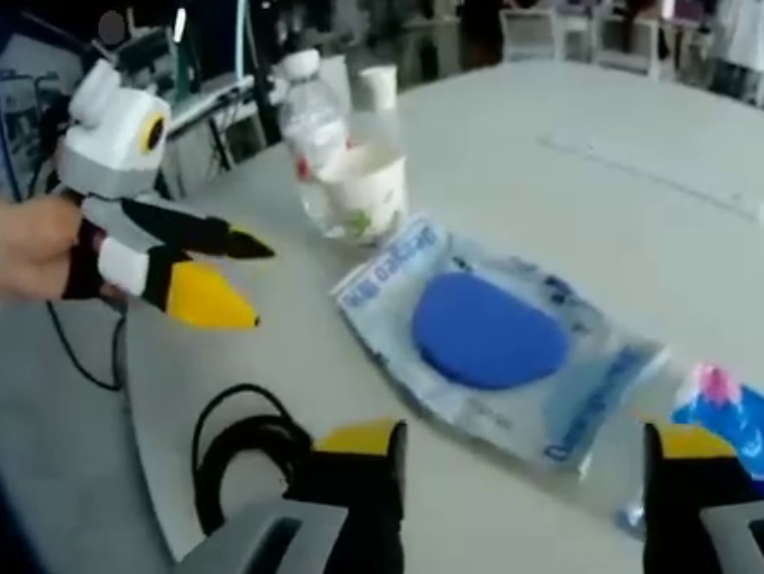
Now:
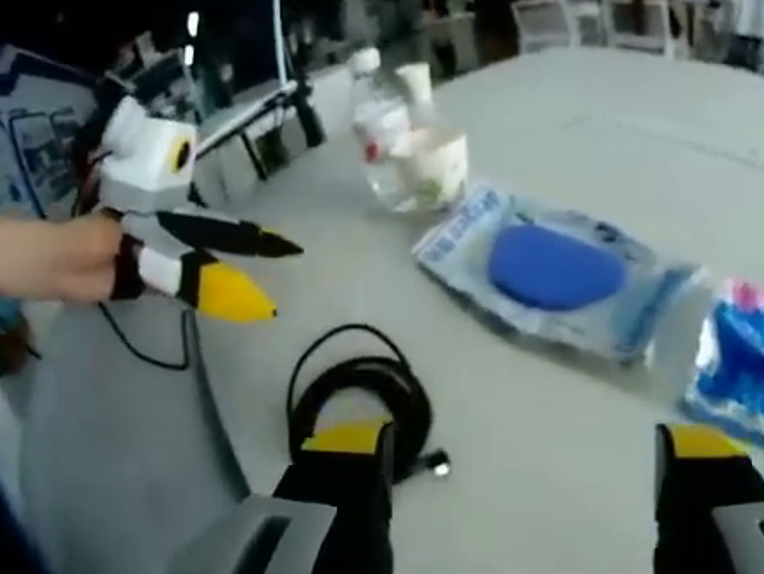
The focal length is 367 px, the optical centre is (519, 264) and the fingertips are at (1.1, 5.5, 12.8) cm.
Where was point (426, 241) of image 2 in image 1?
[348, 281]
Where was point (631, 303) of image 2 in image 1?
[573, 389]
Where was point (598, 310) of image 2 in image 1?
[533, 394]
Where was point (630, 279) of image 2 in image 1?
[575, 356]
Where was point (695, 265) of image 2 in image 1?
[657, 345]
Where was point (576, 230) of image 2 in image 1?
[520, 284]
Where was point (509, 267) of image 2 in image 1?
[435, 326]
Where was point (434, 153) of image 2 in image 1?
[364, 179]
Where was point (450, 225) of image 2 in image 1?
[376, 265]
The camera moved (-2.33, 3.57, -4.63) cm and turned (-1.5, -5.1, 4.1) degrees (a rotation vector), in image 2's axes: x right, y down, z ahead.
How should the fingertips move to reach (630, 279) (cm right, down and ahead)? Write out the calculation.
In image 1: (575, 356)
Lens distortion: small
Without the rotation = (575, 356) rotated by (1.5, 5.1, -4.1) degrees = (615, 342)
Disparity in y = 342 − 279 = 63 px
Pixels from centre = 342 − 264 = 78 px
Depth = (focal length × move down − pixels from centre × move ahead) ÷ disparity = (367 × 3.57 − 78 × (-4.63)) ÷ 63 = (1310.19 − (-361.14)) ÷ 63 = 1671.33 ÷ 63 = 26.5 cm
Right of the camera ≈ 8.3 cm
Down from the camera ≈ 1.1 cm
From the fingertips = (right, down, depth) − fingertips = (8.3, 1.1, 26.5) − (1.1, 5.5, 12.8) = (7.2, -4.4, 13.7) cm
Between the fingers? no
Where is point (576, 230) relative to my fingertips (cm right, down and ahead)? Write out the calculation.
In image 1: (520, 284)
Lens distortion: small
Without the rotation = (520, 284) rotated by (1.5, 5.1, -4.1) degrees = (554, 273)
Disparity in y = 273 − 230 = 43 px
Pixels from centre = 273 − 264 = 9 px
Depth = (focal length × move down − pixels from centre × move ahead) ÷ disparity = (367 × 3.57 − 9 × (-4.63)) ÷ 43 = (1310.19 − (-41.67)) ÷ 43 = 1351.86 ÷ 43 = 31.4 cm
Right of the camera = (x − centre x) × depth ÷ focal length = (576 − 519) × 31.4 ÷ 367 = 4.9 cm
Down from the camera = (y − centre y) × depth ÷ focal length = (230 − 264) × 31.4 ÷ 367 = -2.9 cm
From the fingertips = (right, down, depth) − fingertips = (4.9, -2.9, 31.4) − (1.1, 5.5, 12.8) = (3.8, -8.4, 18.6) cm
Between the fingers? no
